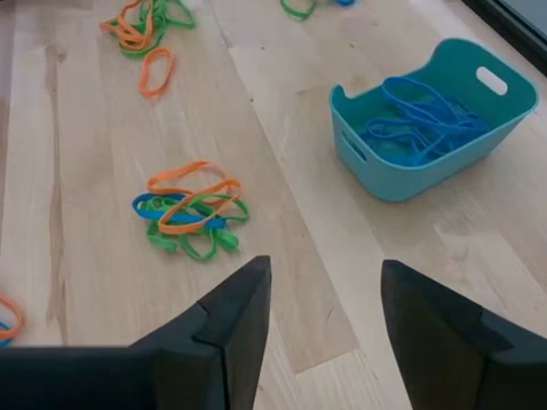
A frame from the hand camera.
Do I correct left or right to get aligned with the teal basket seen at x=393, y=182?
right
The teal basket — how far ahead of the fingertips along the approach axis?
about 16.7 cm
